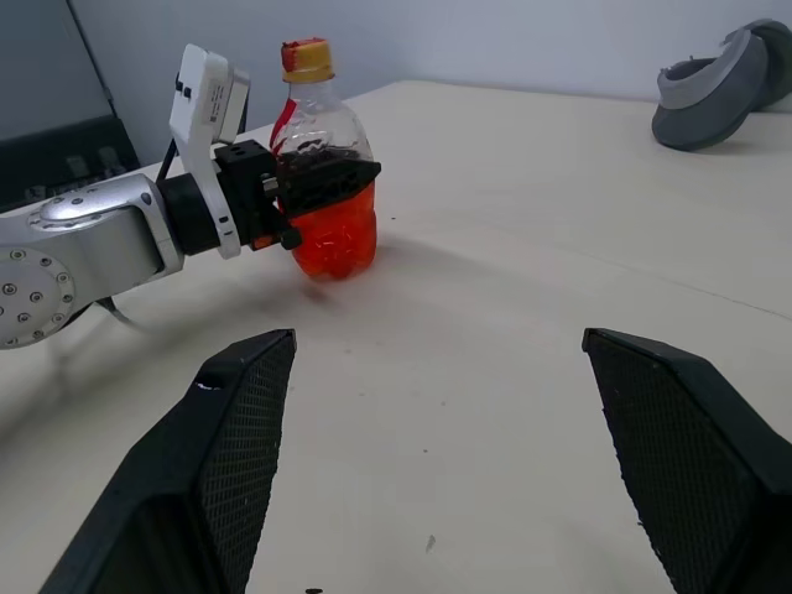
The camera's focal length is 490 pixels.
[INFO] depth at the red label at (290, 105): 30.6 centimetres
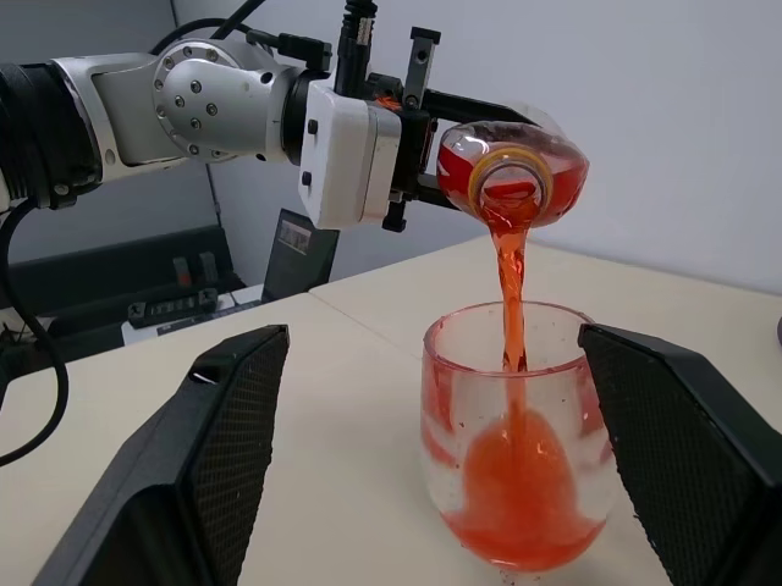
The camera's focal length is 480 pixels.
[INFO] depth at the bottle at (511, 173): 18.7 centimetres
